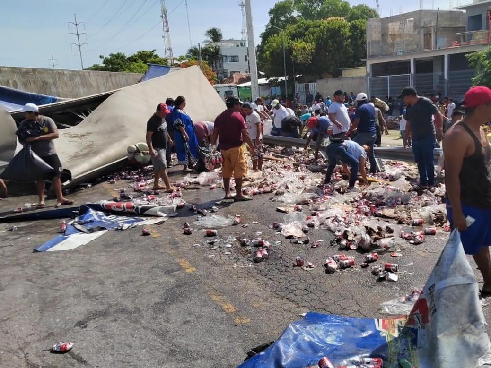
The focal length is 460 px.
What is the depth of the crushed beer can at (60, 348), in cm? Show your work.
Edges: (51, 347), (73, 347)
Physical size ≈ 15.5 cm
Apparent size = 73 − 51 = 22 px
Distance from the camera = focal length × physical size / apparent size = 460 × 15.5 / 22 = 324.1 cm
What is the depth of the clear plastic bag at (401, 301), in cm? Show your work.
Edges: (381, 310), (421, 292)
Physical size ≈ 36.4 cm
Apparent size = √((421 − 381)² + (310 − 292)²) = 44 px
Distance from the camera = focal length × physical size / apparent size = 460 × 36.4 / 44 = 380.5 cm
